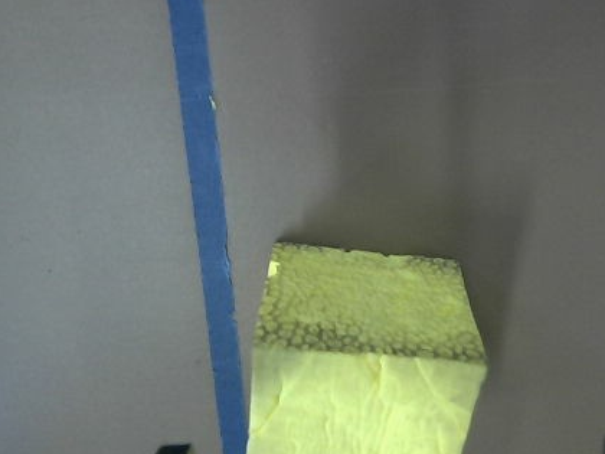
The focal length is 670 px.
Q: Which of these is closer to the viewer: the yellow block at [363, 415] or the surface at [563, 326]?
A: yellow block at [363, 415]
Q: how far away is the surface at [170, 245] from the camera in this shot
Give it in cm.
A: 21.9
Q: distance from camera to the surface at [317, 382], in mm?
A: 166
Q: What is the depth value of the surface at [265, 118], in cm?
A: 20.0
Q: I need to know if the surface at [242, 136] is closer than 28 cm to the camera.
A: yep
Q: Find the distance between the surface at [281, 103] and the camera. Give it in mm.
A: 197
